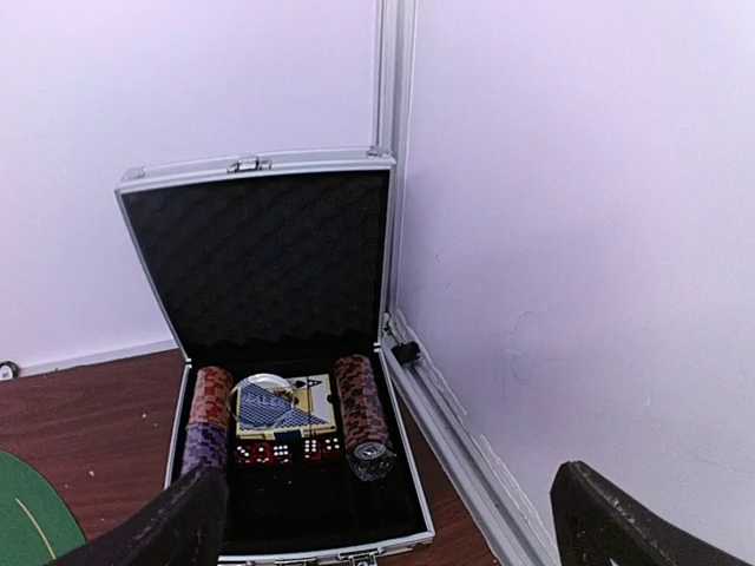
1. lateral delta fingertips to the purple chip roll at pixel [205, 447]
(Unit: centimeters)
left 14.6cm
2. Give the along-axis distance from the fingertip plane to the red chip roll at pixel [214, 386]. (Unit: centimeters)
about 20.8cm
3. If I wanted my jaws lined up with the red chip roll at pixel [214, 386], how far would I slide sideways in centimeters?
left 15.9cm
4. Tell me the along-axis distance from the gripper's tips to the purple chip roll at pixel [205, 447]. (Unit: centimeters)
about 14.3cm
